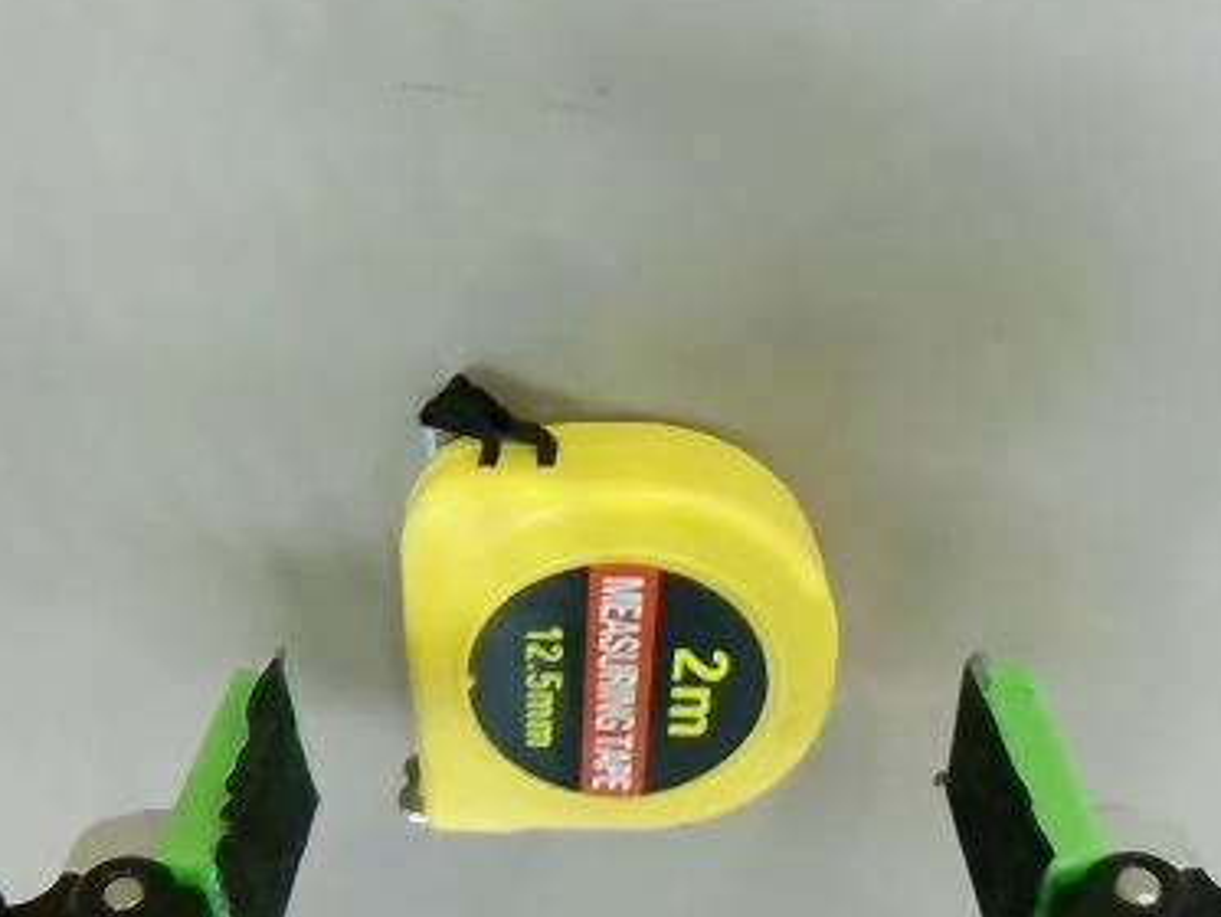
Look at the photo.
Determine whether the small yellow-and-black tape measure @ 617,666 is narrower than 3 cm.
no

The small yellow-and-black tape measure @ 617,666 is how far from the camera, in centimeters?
14.8

